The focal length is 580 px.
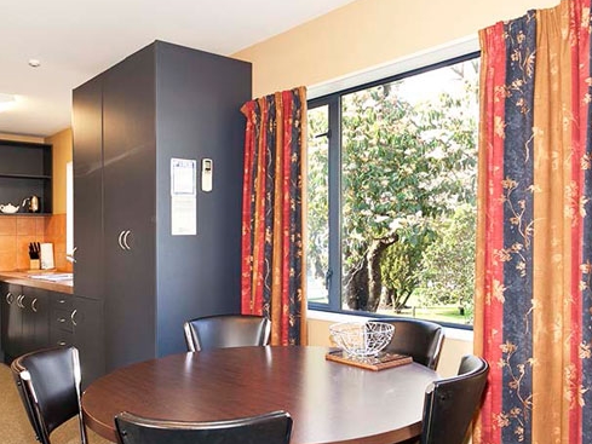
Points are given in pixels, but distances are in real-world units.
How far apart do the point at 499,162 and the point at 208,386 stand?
1.42m

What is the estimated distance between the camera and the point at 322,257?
11.7ft

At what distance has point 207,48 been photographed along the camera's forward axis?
3934 mm

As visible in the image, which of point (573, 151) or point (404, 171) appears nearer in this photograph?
point (573, 151)

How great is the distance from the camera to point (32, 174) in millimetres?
6655

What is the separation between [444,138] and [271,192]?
1.11 metres

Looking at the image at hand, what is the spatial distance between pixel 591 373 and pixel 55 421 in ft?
6.25

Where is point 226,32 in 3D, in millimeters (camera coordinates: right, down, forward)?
(-412, -1138, 3635)

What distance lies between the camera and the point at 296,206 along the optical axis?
337 cm

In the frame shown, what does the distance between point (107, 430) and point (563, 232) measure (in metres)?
1.69

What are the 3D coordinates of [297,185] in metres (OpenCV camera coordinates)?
(0.01, -0.20, 3.36)

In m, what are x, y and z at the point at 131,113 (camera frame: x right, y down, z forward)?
(-1.03, -0.68, 3.76)

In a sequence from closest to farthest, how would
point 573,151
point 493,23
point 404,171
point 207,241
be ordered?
1. point 573,151
2. point 493,23
3. point 404,171
4. point 207,241

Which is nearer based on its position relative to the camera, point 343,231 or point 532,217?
point 532,217

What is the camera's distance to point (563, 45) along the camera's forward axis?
7.12ft

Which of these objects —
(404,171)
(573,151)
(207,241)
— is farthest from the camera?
(207,241)

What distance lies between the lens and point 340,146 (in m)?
3.46

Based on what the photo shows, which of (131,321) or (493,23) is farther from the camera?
(131,321)

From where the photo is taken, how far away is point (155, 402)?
1.80m

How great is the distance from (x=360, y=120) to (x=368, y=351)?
152 centimetres

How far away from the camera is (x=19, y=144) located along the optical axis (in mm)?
6633

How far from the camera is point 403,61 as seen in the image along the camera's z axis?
9.60ft

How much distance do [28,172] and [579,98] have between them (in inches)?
238
